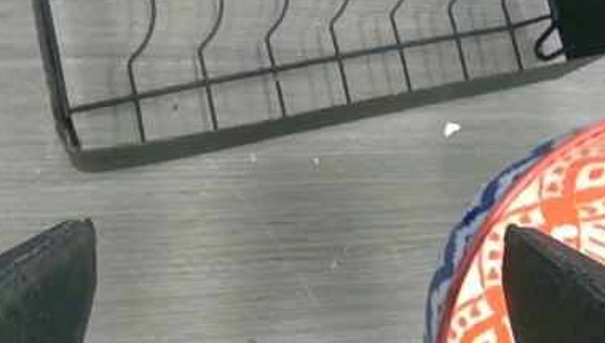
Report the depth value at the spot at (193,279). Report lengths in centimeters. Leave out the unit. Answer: 35.0
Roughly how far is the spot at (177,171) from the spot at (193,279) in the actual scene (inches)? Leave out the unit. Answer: 2.2
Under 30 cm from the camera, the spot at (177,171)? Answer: no
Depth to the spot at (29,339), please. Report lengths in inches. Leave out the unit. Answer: 4.5
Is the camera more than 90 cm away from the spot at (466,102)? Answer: no
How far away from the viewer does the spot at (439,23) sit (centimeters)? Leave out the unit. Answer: 40.3
